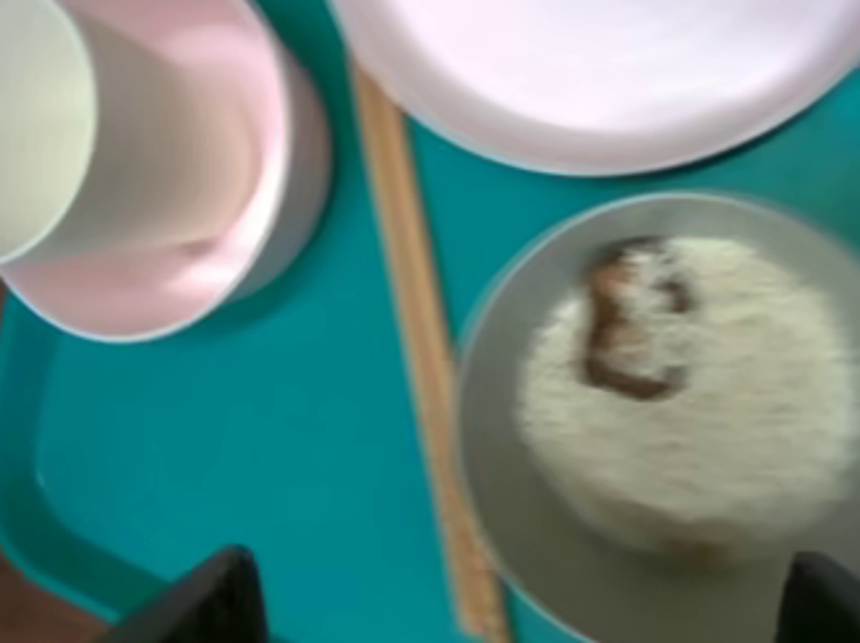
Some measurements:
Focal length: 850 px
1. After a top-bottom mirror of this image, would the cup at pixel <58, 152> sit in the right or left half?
left
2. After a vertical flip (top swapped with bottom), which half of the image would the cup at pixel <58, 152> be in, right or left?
left
